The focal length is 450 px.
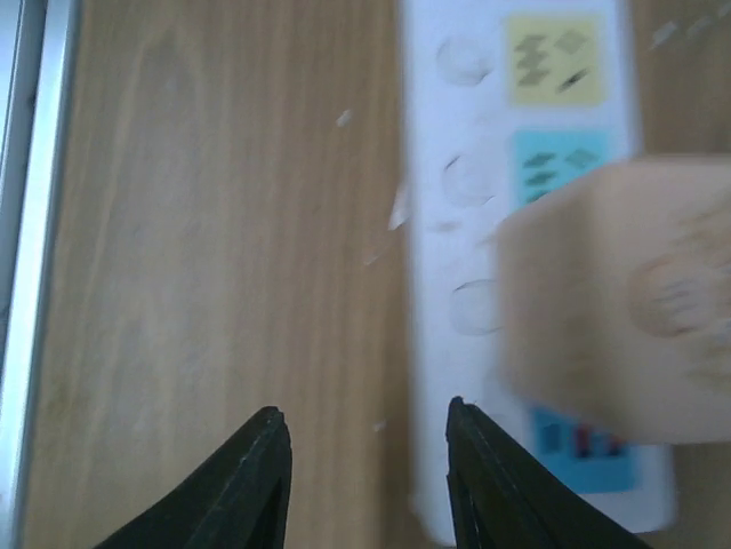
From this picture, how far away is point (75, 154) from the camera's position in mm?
168

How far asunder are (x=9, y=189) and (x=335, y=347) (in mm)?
136

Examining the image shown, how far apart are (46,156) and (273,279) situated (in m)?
0.099

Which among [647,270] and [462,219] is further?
[462,219]

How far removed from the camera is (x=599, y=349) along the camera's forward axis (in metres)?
0.089

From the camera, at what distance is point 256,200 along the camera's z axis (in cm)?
17.1

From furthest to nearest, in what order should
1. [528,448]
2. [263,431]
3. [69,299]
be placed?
[69,299]
[528,448]
[263,431]

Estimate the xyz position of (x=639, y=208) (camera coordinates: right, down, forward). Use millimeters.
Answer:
(53, -13, 86)

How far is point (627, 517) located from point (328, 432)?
10.1 cm

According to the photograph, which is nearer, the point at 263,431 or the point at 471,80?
the point at 263,431

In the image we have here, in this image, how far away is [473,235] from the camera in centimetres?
14.4

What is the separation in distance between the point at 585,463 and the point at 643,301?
78 mm

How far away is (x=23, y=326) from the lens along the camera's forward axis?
0.527 ft

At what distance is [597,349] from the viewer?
3.51 inches

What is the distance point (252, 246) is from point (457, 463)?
110 mm

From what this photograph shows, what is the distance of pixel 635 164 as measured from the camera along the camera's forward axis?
0.088m

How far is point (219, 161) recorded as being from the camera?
6.74 inches

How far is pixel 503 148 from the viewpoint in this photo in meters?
0.148

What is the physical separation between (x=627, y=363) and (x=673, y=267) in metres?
0.020

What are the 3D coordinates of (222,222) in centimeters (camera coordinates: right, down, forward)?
(-5.5, -2.0, 16.9)

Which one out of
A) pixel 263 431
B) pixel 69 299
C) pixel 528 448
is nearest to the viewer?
pixel 263 431

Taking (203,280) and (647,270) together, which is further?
(203,280)

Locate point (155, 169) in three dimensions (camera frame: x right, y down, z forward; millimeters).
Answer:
(-81, -41, 169)
